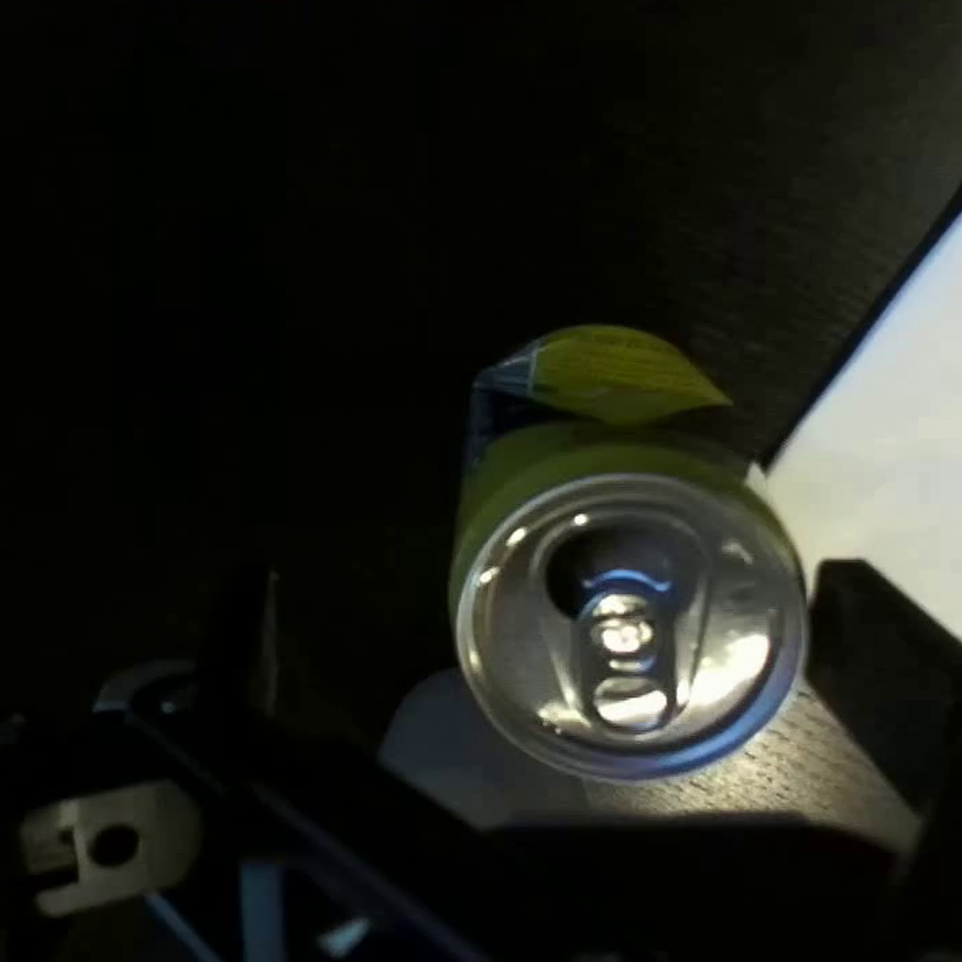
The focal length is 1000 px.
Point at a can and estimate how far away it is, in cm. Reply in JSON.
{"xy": [627, 589], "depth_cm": 17.3}
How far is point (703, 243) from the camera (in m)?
0.270
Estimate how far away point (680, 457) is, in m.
0.171
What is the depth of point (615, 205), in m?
0.271
